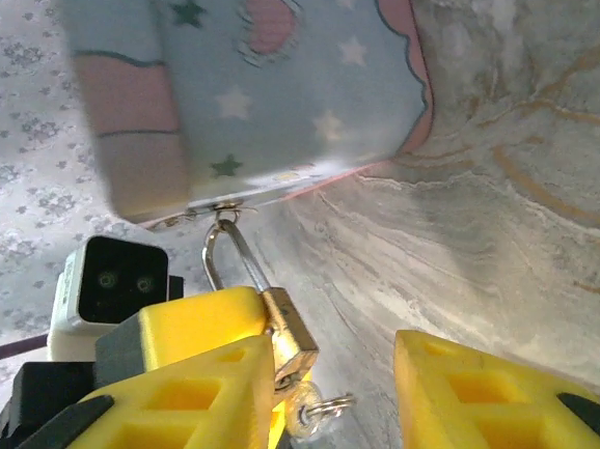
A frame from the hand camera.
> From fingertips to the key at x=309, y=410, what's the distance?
Measured from the fingertips, the key at x=309, y=410 is 0.034 m away.
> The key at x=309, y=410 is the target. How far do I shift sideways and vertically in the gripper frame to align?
To line the gripper up with the key at x=309, y=410 in its own frame, it should move 0.007 m to the left and 0.032 m down.
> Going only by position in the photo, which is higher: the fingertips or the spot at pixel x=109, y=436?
The fingertips are higher in the photo.
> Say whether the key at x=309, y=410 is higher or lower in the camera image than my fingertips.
The key at x=309, y=410 is lower in the camera image.
